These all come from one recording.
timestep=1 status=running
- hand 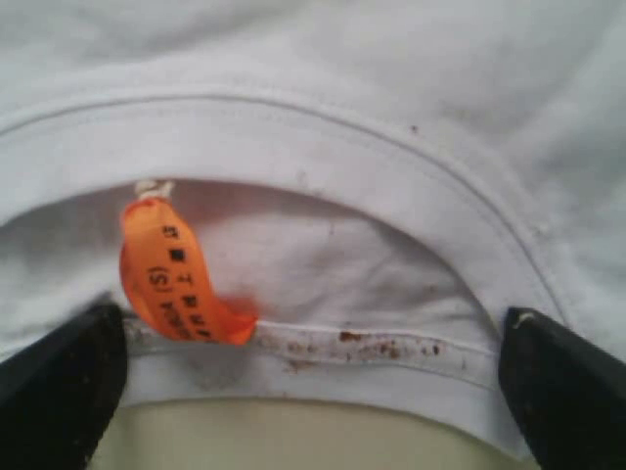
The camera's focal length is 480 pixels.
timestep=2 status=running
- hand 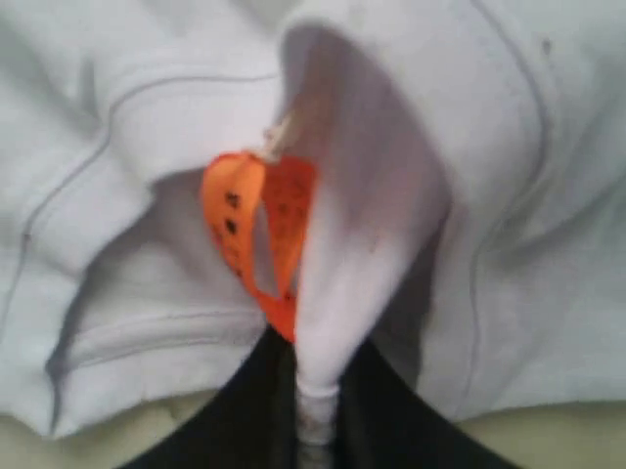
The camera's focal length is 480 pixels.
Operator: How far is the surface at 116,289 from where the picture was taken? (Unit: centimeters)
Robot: I'd estimate 12.8 cm.
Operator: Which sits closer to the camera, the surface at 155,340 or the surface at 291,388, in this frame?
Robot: It looks like the surface at 291,388 is nearer.
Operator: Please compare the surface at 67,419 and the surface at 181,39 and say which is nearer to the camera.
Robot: I'd say the surface at 181,39.
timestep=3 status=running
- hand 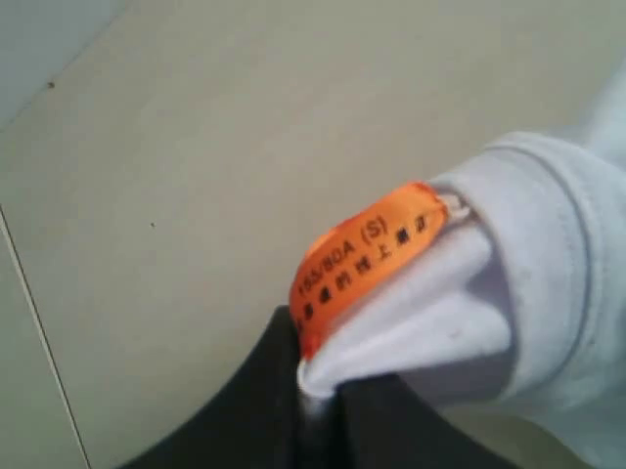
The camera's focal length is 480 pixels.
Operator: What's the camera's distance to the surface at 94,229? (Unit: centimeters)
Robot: Depth: 46.9 cm.
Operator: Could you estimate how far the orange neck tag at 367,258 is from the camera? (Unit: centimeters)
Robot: About 9.0 cm from the camera.
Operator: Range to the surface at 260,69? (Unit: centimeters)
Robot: It's roughly 41.9 cm from the lens.
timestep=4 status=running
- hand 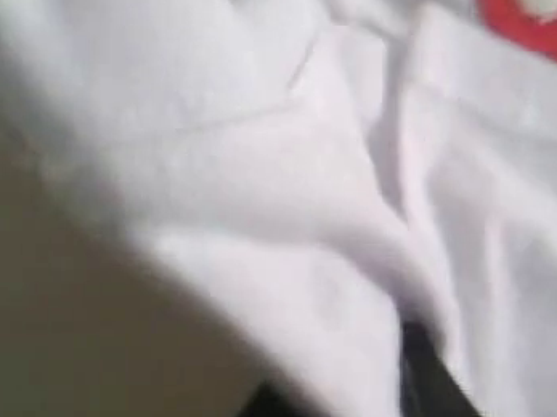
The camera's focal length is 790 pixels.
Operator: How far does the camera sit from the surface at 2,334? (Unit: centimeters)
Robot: That's 18.0 cm.
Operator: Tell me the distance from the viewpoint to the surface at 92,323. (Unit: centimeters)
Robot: Depth: 18.3 cm.
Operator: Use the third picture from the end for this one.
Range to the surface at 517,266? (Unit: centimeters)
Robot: About 11.4 cm from the camera.
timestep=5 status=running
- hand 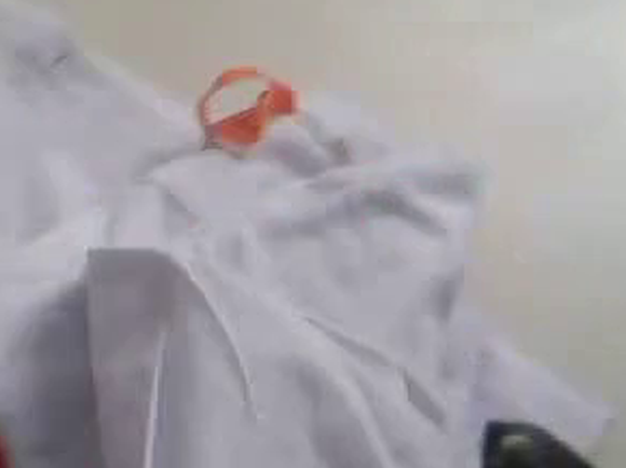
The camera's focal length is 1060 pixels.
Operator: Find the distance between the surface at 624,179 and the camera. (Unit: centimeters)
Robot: 42.2 cm, roughly.
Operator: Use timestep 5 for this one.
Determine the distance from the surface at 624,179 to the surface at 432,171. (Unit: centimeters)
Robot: The distance is about 8.1 cm.
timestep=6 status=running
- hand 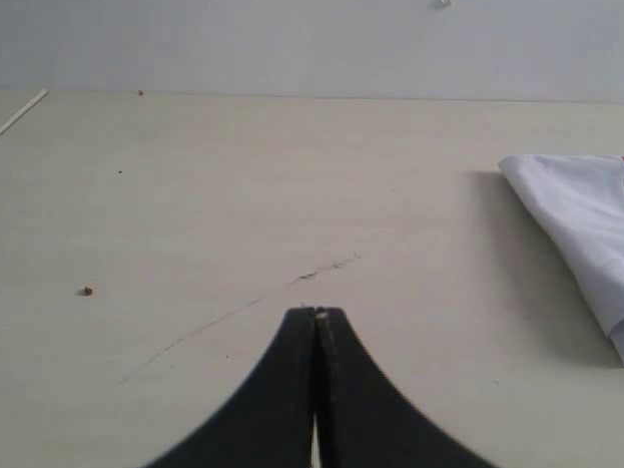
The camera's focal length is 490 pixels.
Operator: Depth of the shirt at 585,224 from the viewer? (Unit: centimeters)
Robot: Looks like 40.5 cm.
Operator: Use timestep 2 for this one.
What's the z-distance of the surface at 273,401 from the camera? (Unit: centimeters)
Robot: Depth: 7.5 cm.
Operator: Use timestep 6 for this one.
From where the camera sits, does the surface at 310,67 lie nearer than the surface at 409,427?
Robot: No.
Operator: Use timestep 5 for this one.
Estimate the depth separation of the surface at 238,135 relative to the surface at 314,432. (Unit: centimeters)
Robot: The surface at 238,135 is 7.0 cm farther back.
